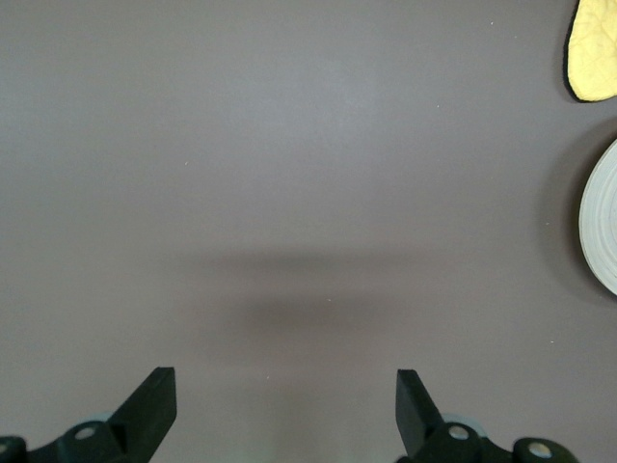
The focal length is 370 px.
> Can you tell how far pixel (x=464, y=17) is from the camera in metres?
0.511 m
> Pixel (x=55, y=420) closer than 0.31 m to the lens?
no
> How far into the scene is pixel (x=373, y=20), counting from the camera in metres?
0.511 m
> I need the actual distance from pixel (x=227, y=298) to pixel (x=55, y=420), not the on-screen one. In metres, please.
0.367 m
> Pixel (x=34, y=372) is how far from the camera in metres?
0.606 m
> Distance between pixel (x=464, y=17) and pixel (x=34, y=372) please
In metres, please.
0.852 m
